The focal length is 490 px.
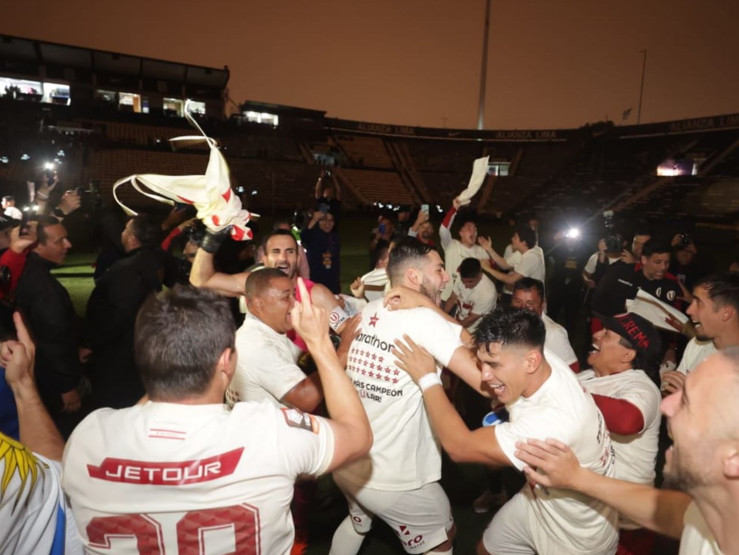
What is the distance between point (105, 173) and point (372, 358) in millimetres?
38432

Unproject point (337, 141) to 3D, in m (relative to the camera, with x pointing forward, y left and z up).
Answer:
(47.60, 2.86, 13.02)

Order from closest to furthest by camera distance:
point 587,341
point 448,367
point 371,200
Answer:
point 448,367, point 587,341, point 371,200

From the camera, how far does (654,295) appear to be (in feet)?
19.3

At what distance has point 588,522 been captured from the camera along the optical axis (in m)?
2.54

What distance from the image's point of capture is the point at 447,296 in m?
7.05

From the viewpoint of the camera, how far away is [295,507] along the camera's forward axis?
12.8 feet

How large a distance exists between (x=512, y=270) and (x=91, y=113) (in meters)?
42.4

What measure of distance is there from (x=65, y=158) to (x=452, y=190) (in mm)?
28984

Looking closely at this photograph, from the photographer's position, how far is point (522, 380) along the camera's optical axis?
2.47 meters

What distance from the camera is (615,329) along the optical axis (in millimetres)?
3090

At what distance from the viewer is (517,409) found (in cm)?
254

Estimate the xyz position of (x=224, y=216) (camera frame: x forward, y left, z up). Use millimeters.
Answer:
(3867, 1086, 465)

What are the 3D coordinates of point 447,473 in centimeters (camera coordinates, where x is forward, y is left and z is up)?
(493, -80, -197)

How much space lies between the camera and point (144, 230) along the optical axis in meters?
5.27

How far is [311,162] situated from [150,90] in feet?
55.2

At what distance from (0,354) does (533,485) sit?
8.56 ft

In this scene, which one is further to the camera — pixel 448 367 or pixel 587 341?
pixel 587 341

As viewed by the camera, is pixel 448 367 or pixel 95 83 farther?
pixel 95 83

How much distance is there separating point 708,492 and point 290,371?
7.07ft

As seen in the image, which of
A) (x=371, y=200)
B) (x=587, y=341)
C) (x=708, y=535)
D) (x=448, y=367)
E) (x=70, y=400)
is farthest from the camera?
(x=371, y=200)

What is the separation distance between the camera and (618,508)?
6.86 ft

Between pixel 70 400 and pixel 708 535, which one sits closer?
pixel 708 535
